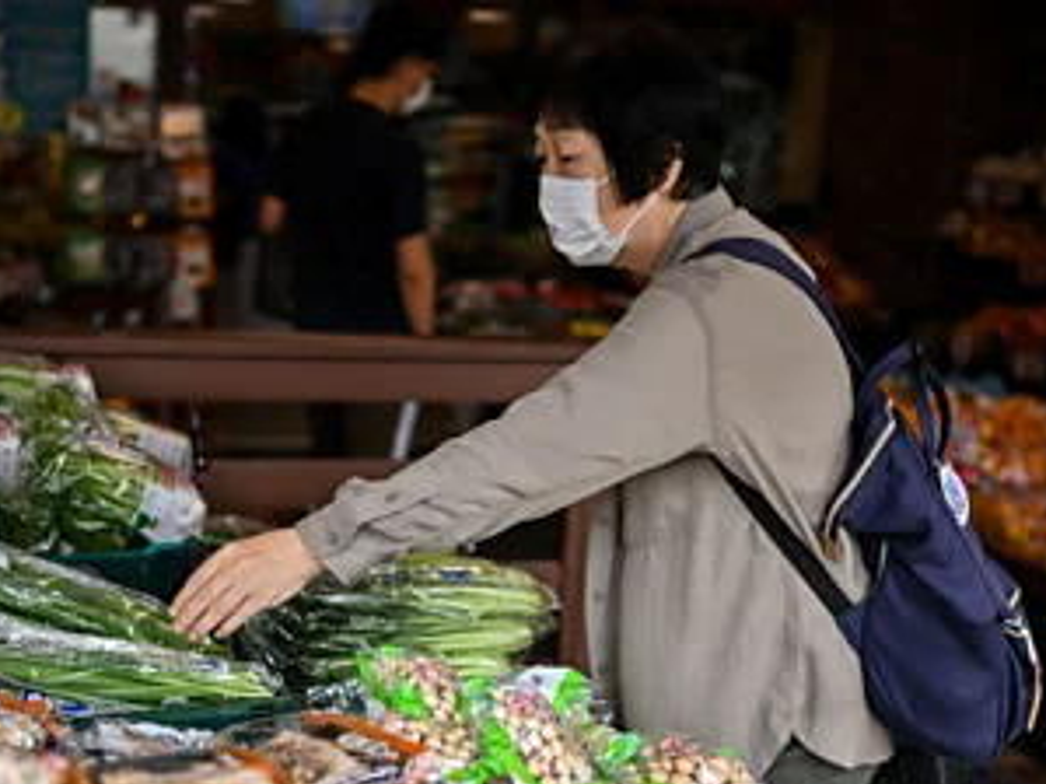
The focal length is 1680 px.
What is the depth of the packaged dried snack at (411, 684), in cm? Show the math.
Endpoints: (357, 669), (466, 698)
True span ~ 13.2 cm
Span in the image = sqrt((466 - 357)**2 + (698 - 669)**2) = 113 px
Depth = focal length * true span / span in the image = 1680 * 13.2 / 113 = 196.2 cm
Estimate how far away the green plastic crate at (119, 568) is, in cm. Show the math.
Endpoints: (53, 561), (210, 544)
True span ~ 25.8 cm
Span in the image = sqrt((210 - 53)**2 + (561 - 544)**2) = 158 px
Depth = focal length * true span / span in the image = 1680 * 25.8 / 158 = 274.3 cm
